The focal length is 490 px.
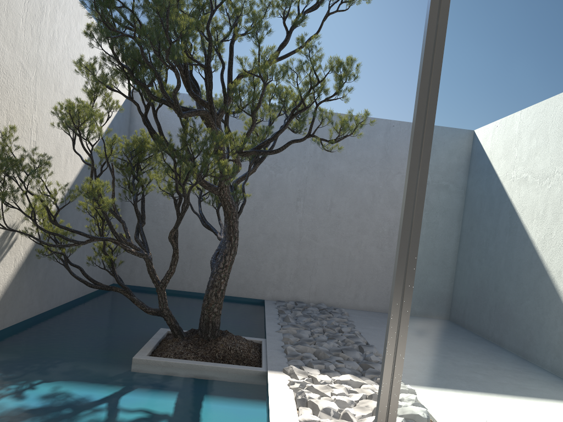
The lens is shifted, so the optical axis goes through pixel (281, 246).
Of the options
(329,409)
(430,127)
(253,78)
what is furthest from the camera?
(253,78)

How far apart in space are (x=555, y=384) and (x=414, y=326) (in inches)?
13.8

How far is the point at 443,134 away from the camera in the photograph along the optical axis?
106 cm

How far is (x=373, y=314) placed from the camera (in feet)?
22.4

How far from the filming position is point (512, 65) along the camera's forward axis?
1055 millimetres

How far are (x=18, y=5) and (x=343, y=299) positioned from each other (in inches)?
201

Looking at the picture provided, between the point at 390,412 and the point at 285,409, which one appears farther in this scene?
the point at 285,409

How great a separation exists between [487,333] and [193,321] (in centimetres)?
444

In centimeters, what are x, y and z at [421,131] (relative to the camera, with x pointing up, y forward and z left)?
(25, 104, -30)

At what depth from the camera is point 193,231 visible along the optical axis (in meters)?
6.87

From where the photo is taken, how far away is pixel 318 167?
6.90m

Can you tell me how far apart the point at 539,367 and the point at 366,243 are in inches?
234

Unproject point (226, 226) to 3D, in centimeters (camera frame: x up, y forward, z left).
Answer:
(16, 401, 45)

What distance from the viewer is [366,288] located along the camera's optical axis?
701 centimetres

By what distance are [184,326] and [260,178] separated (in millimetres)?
2703

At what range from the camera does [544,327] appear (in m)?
1.09

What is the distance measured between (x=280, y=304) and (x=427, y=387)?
5568mm

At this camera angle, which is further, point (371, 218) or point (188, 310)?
point (371, 218)

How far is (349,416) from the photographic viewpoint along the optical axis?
2.83 meters

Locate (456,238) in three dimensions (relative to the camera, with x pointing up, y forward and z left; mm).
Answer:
(17, 1069, -384)

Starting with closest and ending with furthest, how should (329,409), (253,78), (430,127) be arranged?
(430,127) → (329,409) → (253,78)

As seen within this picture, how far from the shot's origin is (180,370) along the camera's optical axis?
141 inches

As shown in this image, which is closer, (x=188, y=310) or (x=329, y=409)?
(x=329, y=409)
